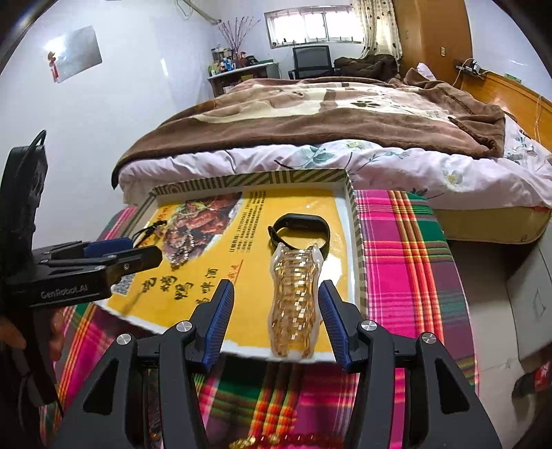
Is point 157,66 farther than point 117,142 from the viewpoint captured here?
Yes

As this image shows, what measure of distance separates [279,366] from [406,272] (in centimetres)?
15.1

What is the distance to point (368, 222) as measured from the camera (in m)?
0.238

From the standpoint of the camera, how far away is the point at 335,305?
0.093 meters

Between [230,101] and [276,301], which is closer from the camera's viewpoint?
[276,301]

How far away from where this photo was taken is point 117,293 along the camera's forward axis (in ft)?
0.734

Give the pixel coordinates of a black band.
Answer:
[300,225]

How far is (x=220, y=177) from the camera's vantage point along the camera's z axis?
30.6 cm

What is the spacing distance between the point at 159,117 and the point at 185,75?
0.633 meters

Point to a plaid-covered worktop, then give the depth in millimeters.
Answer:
(407, 249), 201 millimeters

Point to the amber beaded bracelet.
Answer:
(293, 304)

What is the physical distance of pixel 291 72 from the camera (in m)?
1.777

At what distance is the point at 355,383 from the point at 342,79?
1840 millimetres

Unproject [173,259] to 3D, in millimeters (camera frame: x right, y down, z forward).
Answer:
(-128, 35, 246)

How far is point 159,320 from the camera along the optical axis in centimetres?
19.0

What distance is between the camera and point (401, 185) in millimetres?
426

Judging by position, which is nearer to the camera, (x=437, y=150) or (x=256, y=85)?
(x=437, y=150)

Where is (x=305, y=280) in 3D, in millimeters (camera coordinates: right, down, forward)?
(21, 34, 145)

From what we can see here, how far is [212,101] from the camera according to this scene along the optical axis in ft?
2.953

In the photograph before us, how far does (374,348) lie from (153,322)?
219mm
